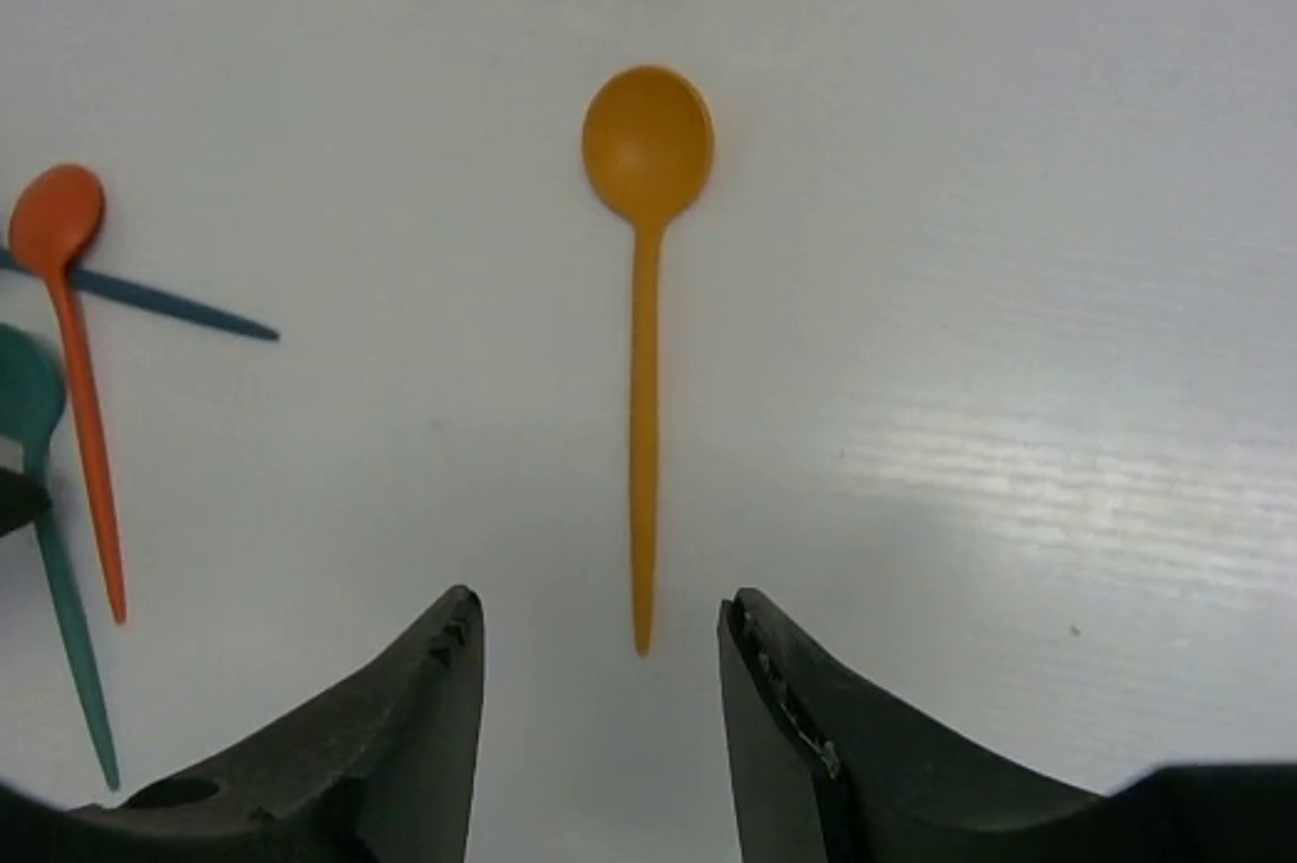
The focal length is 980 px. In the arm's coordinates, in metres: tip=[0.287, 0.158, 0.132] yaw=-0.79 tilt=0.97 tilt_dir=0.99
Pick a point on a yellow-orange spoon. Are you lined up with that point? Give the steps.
Yellow-orange spoon: pixel (648, 125)
Where the gripper would land, going straight down: (752, 579)
Offset right in the image ~ -0.025 m
Offset up in the image ~ 0.138 m
Image right, in the arm's axes = (cos(yaw), sin(yaw)) = (cos(-0.79), sin(-0.79)) = (0.704, -0.710)
Image up, in the arm's axes = (-sin(yaw), cos(yaw)) = (0.710, 0.704)
Move = offset right * image right + offset up * image up = -0.025 * (0.704, -0.710) + 0.138 * (0.710, 0.704) = (0.080, 0.115) m
Goal = tip + move = (0.287, 0.158) + (0.080, 0.115) = (0.367, 0.273) m
Distance to move = sqrt(0.080**2 + 0.115**2) = 0.140 m
Lined up (within 0.02 m)? 0.140 >= 0.02, so no
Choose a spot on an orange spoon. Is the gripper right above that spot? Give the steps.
Orange spoon: pixel (60, 212)
Where the gripper would land, going straight down: (752, 579)
Offset right in the image ~ -0.252 m
Offset up in the image ~ 0.137 m
Image right, in the arm's axes = (cos(yaw), sin(yaw)) = (cos(-0.79), sin(-0.79)) = (0.704, -0.710)
Image up, in the arm's axes = (-sin(yaw), cos(yaw)) = (0.710, 0.704)
Move = offset right * image right + offset up * image up = -0.252 * (0.704, -0.710) + 0.137 * (0.710, 0.704) = (-0.080, 0.275) m
Goal = tip + move = (0.287, 0.158) + (-0.080, 0.275) = (0.207, 0.433) m
Distance to move = sqrt((-0.080)**2 + 0.275**2) = 0.286 m
Lined up (within 0.02 m)? 0.286 >= 0.02, so no
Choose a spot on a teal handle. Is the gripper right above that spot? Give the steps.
Teal handle: pixel (60, 574)
Where the gripper would land, going straight down: (752, 579)
Offset right in the image ~ -0.254 m
Offset up in the image ~ 0.002 m
Image right, in the arm's axes = (cos(yaw), sin(yaw)) = (cos(-0.79), sin(-0.79)) = (0.704, -0.710)
Image up, in the arm's axes = (-sin(yaw), cos(yaw)) = (0.710, 0.704)
Move = offset right * image right + offset up * image up = -0.254 * (0.704, -0.710) + 0.002 * (0.710, 0.704) = (-0.177, 0.182) m
Goal = tip + move = (0.287, 0.158) + (-0.177, 0.182) = (0.110, 0.340) m
Distance to move = sqrt((-0.177)**2 + 0.182**2) = 0.254 m
Lined up (within 0.02 m)? 0.254 >= 0.02, so no
